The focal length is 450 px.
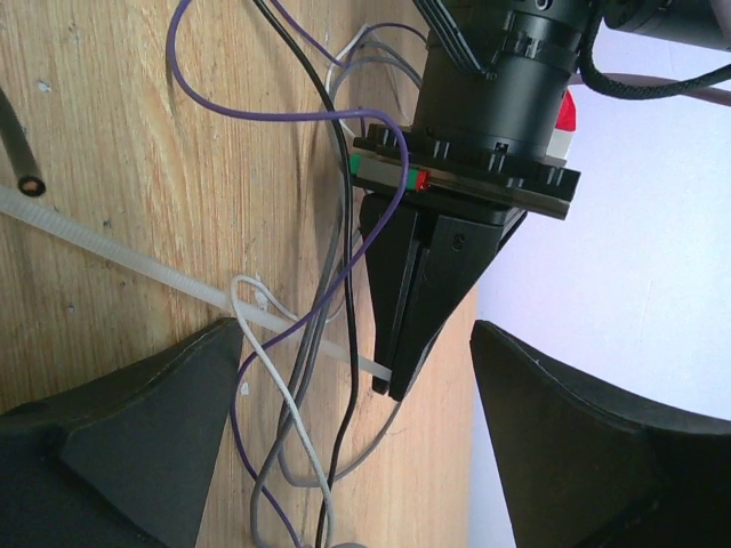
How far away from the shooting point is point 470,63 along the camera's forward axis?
0.16 m

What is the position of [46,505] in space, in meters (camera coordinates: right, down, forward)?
(-0.044, 0.031, 0.060)

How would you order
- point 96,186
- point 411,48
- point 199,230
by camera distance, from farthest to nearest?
point 411,48
point 199,230
point 96,186

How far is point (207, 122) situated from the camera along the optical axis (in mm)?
140

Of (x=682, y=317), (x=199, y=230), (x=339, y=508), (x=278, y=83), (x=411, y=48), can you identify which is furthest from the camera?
(x=682, y=317)

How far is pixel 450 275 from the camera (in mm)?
167

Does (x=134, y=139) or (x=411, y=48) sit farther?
(x=411, y=48)

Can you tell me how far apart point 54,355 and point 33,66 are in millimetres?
63

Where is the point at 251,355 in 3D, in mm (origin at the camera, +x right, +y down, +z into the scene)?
(-43, 29, 167)

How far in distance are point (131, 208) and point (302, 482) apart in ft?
0.50

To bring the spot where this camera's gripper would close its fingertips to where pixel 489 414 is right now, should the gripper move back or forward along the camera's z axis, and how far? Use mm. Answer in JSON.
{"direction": "back", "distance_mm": 18}

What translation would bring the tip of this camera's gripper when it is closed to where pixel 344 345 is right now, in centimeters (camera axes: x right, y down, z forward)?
(-0.7, 1.9, 9.5)

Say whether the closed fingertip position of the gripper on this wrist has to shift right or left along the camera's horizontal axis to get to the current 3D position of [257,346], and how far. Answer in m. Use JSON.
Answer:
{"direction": "left", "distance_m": 0.029}

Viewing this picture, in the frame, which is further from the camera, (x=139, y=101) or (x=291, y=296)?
(x=291, y=296)

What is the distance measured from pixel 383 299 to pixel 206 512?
9.9cm

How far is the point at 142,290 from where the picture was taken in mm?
121

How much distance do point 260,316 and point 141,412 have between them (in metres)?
0.09

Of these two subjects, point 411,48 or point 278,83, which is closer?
point 278,83

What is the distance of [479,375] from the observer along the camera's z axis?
0.14m

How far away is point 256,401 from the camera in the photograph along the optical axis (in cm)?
17.8

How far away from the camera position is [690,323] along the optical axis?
0.53 meters

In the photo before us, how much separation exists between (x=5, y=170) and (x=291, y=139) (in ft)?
0.35

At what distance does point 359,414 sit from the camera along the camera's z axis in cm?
26.8

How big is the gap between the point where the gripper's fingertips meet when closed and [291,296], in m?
0.05

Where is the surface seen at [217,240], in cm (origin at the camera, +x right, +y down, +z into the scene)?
(-5.0, -1.2, 14.7)

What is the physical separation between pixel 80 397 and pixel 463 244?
0.406ft

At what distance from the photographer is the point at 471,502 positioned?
67.6 cm
